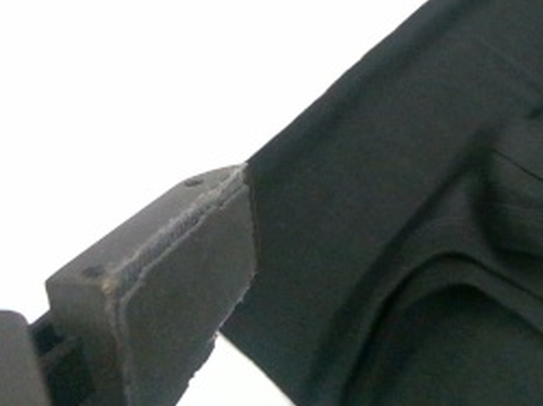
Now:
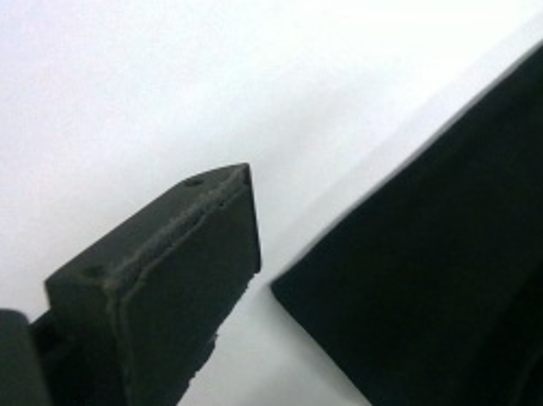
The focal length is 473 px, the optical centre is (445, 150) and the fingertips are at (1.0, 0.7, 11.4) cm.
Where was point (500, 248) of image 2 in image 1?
[374, 202]
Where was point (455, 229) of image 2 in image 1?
[329, 187]
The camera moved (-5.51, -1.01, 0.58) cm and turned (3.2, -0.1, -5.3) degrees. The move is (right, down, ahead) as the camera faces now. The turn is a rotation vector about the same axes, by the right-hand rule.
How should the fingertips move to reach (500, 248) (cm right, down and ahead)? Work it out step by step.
Match in image 1: (374, 202)
Lens distortion: small
Without the rotation = (374, 202) rotated by (-3.2, 0.1, 5.3) degrees = (369, 222)
Disparity in x = 369 - 500 = -131 px
Pixels from centre = 369 - 445 = -76 px
Depth = (focal length * move right - pixels from centre * move ahead) / disparity = (473 * (-5.51) - (-76) * 0.58) / (-131) = (-2606.23 - (-44.08)) / (-131) = -2562.15 / (-131) = 19.6 cm
Right of the camera = (x - centre x) * depth / focal length = (500 - 445) * 19.6 / 473 = 2.3 cm
Down from the camera = (y - centre y) * depth / focal length = (248 - 150) * 19.6 / 473 = 4.1 cm
From the fingertips = (right, down, depth) - fingertips = (2.3, 4.1, 19.6) - (1.0, 0.7, 11.4) = (1.3, 3.4, 8.2) cm
Would the fingertips close on that exact spot? no
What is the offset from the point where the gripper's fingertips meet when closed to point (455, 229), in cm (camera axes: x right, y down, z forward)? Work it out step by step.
Match in image 1: (329, 187)
Lens distortion: small
Without the rotation = (329, 187) rotated by (-3.2, 0.1, 5.3) degrees = (325, 203)
Disparity in x = 325 - 455 = -130 px
Pixels from centre = 325 - 445 = -120 px
Depth = (focal length * move right - pixels from centre * move ahead) / disparity = (473 * (-5.51) - (-120) * 0.58) / (-130) = (-2606.23 - (-69.6)) / (-130) = -2536.63 / (-130) = 19.5 cm
Right of the camera = (x - centre x) * depth / focal length = (455 - 445) * 19.5 / 473 = 0.4 cm
Down from the camera = (y - centre y) * depth / focal length = (229 - 150) * 19.5 / 473 = 3.3 cm
From the fingertips = (right, down, depth) - fingertips = (0.4, 3.3, 19.5) - (1.0, 0.7, 11.4) = (-0.6, 2.6, 8.1) cm
Would the fingertips close on that exact spot? no
